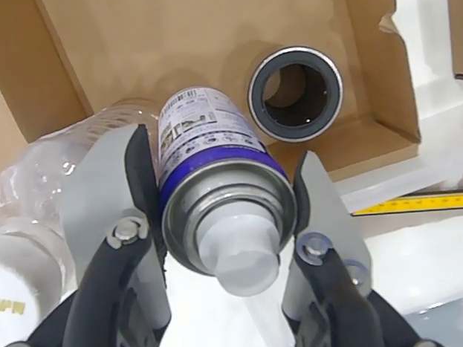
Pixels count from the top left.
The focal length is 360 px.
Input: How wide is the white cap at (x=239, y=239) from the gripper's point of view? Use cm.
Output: 2.3
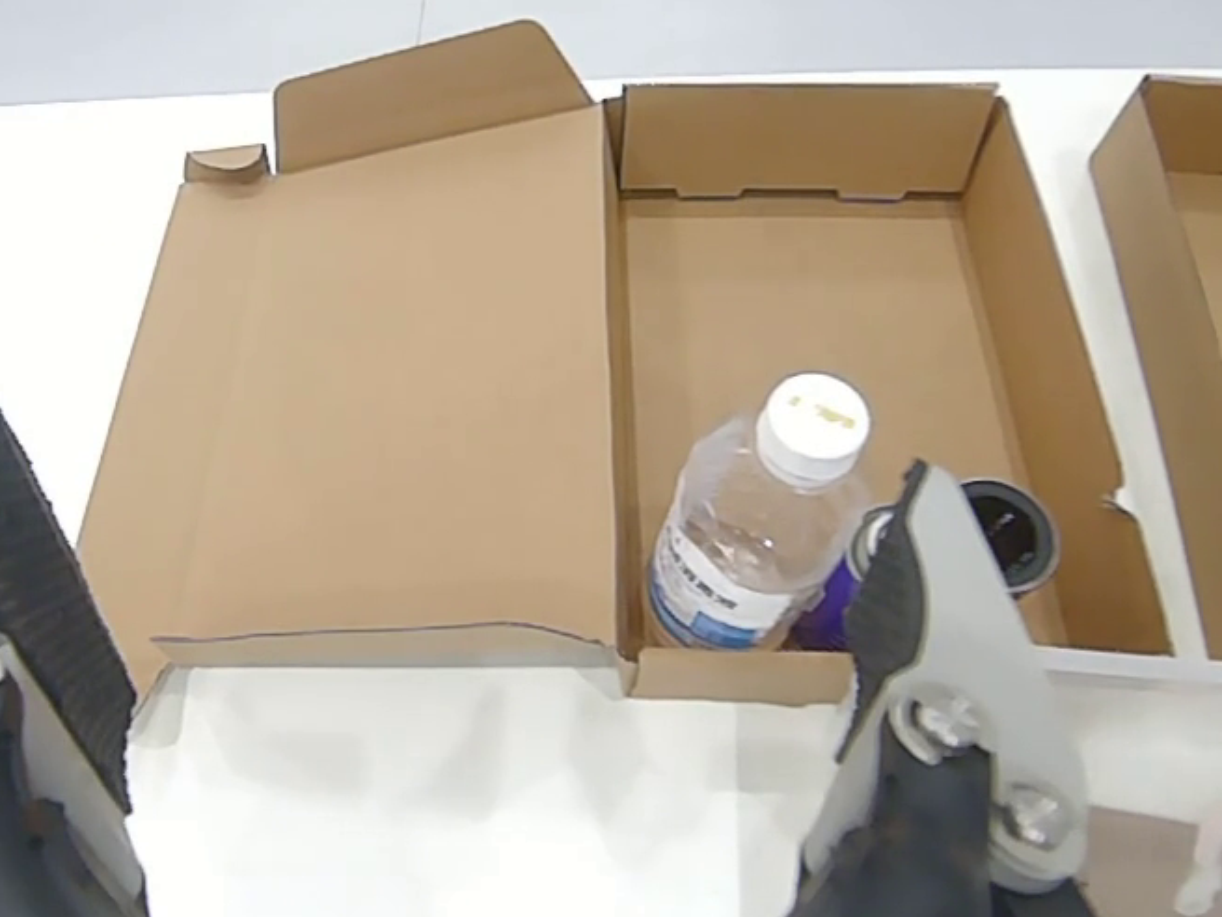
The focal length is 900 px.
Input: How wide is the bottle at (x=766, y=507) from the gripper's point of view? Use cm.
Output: 5.9
